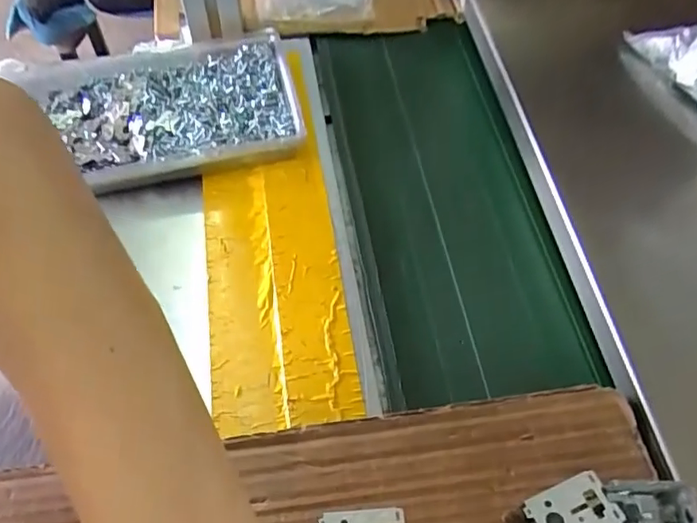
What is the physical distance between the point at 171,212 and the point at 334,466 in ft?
0.717

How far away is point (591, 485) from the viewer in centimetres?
22.0

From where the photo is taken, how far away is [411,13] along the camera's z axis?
0.485m

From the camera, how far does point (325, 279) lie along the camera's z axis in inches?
13.05

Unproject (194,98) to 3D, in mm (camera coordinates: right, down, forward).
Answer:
(-110, -113, 407)

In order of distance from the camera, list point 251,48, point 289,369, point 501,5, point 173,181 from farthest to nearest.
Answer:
point 501,5 → point 251,48 → point 173,181 → point 289,369

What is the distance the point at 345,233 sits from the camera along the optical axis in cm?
36.5

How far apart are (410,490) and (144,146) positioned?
28.0cm

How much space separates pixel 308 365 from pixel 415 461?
78 mm

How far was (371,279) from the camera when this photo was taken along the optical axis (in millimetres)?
332

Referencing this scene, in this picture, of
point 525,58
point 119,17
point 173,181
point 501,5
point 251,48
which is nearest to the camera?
point 173,181

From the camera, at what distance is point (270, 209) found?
1.228 ft

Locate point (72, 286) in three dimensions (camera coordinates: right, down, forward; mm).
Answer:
(-100, 9, 196)

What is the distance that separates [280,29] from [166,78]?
109 mm

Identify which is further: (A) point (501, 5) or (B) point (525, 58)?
(B) point (525, 58)

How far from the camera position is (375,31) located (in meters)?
0.483

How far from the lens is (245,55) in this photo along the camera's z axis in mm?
425

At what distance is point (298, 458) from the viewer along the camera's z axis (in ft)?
0.829

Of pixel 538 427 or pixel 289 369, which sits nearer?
pixel 538 427

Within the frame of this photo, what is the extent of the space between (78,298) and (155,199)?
0.646 ft

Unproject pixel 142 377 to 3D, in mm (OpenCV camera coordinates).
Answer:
(-74, 41, 191)

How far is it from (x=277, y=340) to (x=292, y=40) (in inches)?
10.85

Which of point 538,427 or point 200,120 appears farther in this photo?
point 200,120
